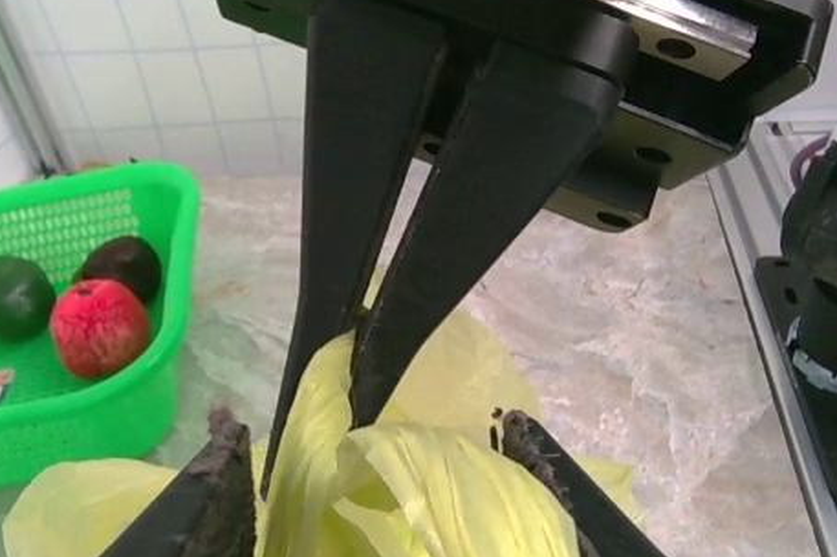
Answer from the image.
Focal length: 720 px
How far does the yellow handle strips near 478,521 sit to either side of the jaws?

Should be 10 millimeters right.

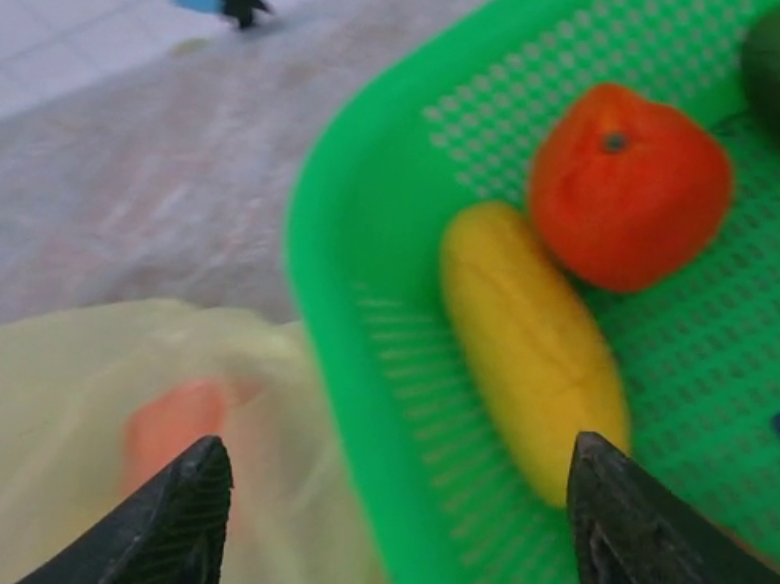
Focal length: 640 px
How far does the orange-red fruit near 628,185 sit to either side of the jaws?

Should be 78 millimeters right.

